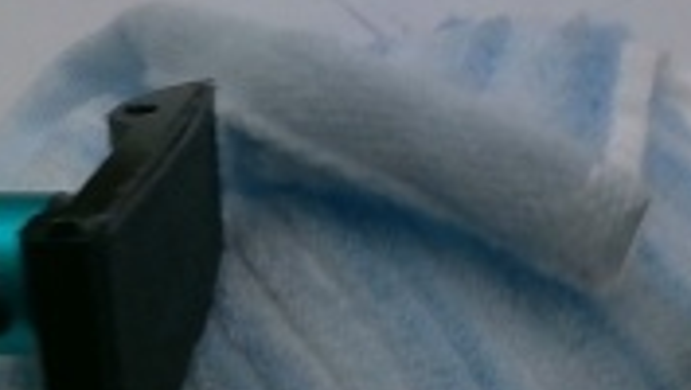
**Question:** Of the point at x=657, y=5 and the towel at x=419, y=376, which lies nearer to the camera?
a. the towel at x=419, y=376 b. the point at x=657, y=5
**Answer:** a

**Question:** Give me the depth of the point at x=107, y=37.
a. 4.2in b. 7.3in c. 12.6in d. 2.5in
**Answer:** b

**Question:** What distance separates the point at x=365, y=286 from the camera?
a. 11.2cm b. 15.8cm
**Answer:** b

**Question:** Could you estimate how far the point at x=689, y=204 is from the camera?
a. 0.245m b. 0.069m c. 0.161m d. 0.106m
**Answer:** c

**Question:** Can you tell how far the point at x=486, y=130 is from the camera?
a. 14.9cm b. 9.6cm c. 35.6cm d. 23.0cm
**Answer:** a

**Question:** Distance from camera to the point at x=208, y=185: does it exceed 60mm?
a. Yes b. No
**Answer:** a

